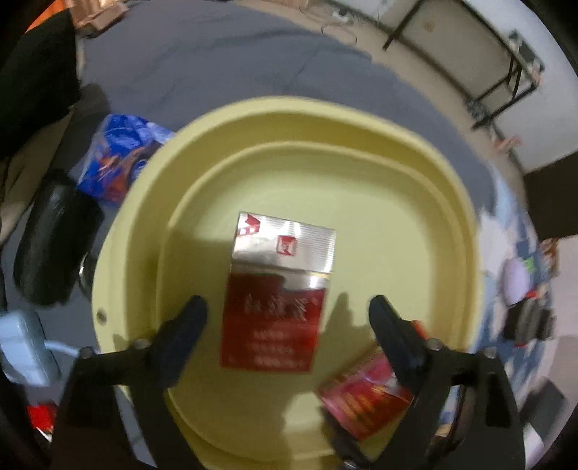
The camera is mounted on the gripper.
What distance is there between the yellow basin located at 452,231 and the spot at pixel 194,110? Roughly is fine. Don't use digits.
Twenty-three centimetres.

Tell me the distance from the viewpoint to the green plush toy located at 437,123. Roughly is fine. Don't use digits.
Not in this picture.

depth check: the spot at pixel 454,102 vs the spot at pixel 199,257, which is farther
The spot at pixel 454,102.

